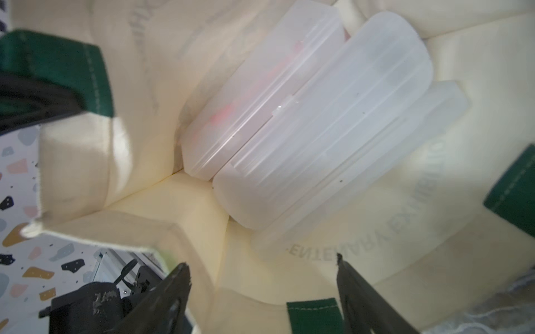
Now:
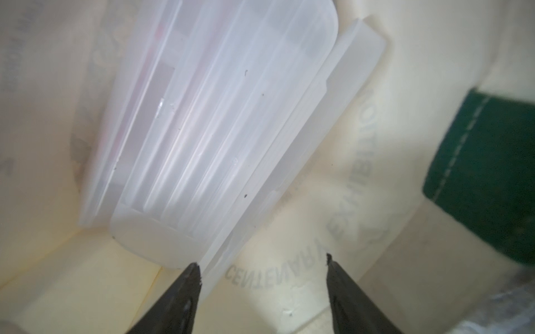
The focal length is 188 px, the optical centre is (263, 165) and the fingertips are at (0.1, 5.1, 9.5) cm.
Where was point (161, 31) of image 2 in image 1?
[300, 48]
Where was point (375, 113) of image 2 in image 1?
[444, 148]
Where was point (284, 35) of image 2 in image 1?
[384, 76]
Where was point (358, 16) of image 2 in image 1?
[442, 79]
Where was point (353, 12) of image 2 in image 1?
[439, 75]
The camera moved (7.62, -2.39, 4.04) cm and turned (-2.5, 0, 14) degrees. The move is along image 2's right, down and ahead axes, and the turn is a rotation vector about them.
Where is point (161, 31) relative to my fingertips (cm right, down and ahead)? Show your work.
Match in image 1: (300, 48)
Lens distortion: small
Corrected for the turn = (300, 48) rotated by (2.5, 0, -14) degrees = (270, 31)
Shift in x = 270 - 161 = 109 px
Pixels from centre = 270 - 263 = 7 px
Depth = (focal length * move right - pixels from centre * move ahead) / shift = (188 * 7.62 - 7 * 4.04) / 109 = (1432.56 - 28.28) / 109 = 1404.28 / 109 = 12.9 cm
Right of the camera: about -7.0 cm
Down from the camera: about -8.7 cm
From the fingertips = (right, down, depth) - fingertips = (-7.0, -8.7, 12.9) - (0.1, 5.1, 9.5) = (-7.1, -13.8, 3.4) cm
Would closing now pinch that exact spot? no
